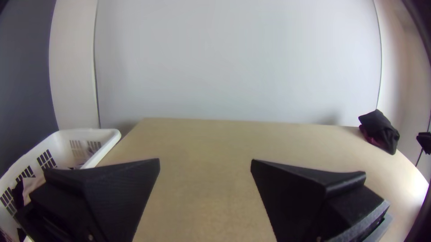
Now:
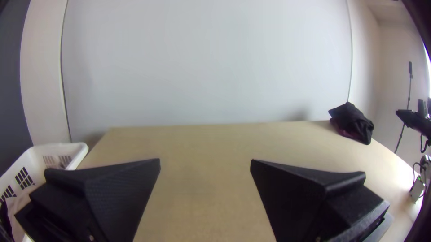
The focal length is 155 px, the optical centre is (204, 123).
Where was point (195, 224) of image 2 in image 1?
[232, 218]
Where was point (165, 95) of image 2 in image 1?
[201, 89]
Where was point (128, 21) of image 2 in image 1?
[165, 13]
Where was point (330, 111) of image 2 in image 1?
[360, 118]
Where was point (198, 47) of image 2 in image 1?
[236, 43]
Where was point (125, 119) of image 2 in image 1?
[158, 110]
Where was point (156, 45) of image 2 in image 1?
[193, 39]
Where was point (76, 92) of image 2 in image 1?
[108, 80]
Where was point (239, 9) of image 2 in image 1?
[275, 7]
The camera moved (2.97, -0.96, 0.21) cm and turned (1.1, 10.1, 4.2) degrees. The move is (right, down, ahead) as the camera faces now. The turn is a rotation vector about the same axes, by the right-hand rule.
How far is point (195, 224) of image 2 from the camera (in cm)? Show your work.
Match in image 1: (232, 218)
Lens distortion: too large to triangulate
Depth by eye ≈ 19.9 cm
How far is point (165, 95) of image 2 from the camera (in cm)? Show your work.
Match in image 1: (201, 89)
Lens distortion: small
Corrected for the turn = (201, 89) rotated by (-1.1, -10.1, -4.2) degrees = (171, 93)
Parallax in x = 171 − 165 = 6 px, too small to triangulate
Depth by eye ≈ 63.8 cm
